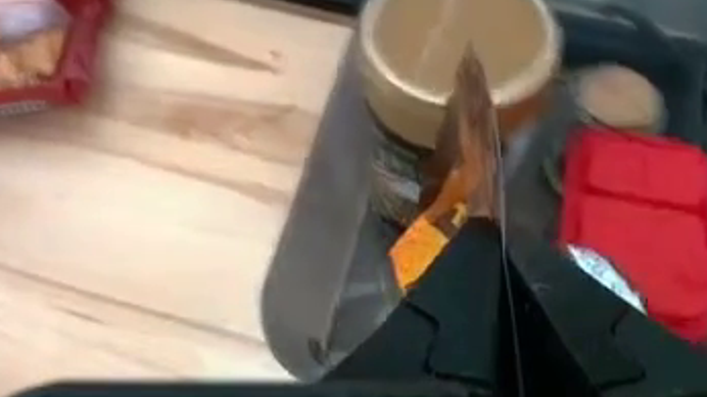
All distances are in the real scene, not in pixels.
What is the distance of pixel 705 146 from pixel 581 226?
12.3 centimetres

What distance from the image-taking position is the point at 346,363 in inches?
2.51

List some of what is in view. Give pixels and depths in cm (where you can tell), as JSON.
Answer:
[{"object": "red packet", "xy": [636, 219], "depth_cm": 20.0}, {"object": "gold-lidded jar", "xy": [460, 35]}]

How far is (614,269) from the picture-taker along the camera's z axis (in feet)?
0.60

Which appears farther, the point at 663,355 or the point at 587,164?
the point at 587,164

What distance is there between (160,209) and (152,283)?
3.4cm

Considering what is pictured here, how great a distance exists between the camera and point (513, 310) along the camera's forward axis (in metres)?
0.08

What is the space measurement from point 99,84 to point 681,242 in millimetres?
276

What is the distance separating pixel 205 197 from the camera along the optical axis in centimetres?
30.8

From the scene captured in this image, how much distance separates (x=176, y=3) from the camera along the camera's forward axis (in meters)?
0.36

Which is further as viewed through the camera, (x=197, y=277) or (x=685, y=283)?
(x=197, y=277)

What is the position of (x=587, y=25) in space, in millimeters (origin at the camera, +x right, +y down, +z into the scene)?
(113, -83, 303)

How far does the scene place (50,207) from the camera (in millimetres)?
309

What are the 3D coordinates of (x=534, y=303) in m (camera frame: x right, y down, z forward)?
(0.021, 0.012, 0.076)

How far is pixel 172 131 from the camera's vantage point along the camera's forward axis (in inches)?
12.80

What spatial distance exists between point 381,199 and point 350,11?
0.456 ft

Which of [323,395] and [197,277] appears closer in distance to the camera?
[323,395]

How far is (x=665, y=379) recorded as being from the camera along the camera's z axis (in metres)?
0.06
